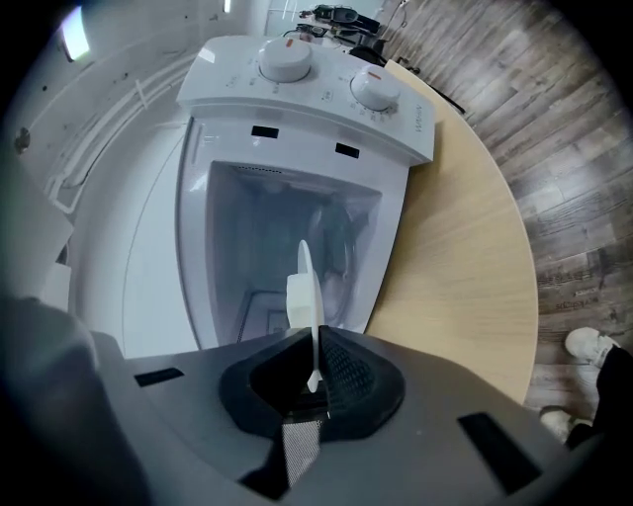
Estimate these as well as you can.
**Question:** Which one is closer to the lens, the point at column 200, row 171 or the point at column 256, row 333, in this image? Return JSON.
**Answer:** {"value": "point at column 200, row 171"}

**Question:** Which one is closer to the lens, the point at column 414, row 292 or the point at column 195, row 157, in this image? Return JSON.
**Answer:** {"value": "point at column 195, row 157"}

**Question:** distance camera the point at column 422, row 130
(in centimeters) Return JSON.
**Answer:** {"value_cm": 10.2}

**Question:** For this image, determine the depth of the point at column 360, row 164. (in centimeters) Return JSON.
**Answer:** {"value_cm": 13.0}

**Question:** Guess how far the point at column 450, row 248 is from the lens. (in centimeters) Return JSON.
**Answer:** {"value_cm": 10.9}

**Question:** Find the real distance, not the image one, between the point at column 195, row 157 and the point at column 256, row 333. (in centimeters) Return JSON.
**Answer:** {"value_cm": 32.3}

**Question:** How far does the point at column 414, row 292 sit from the point at column 422, row 130 (centimeters)? Return JSON.
**Answer:** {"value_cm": 16.6}

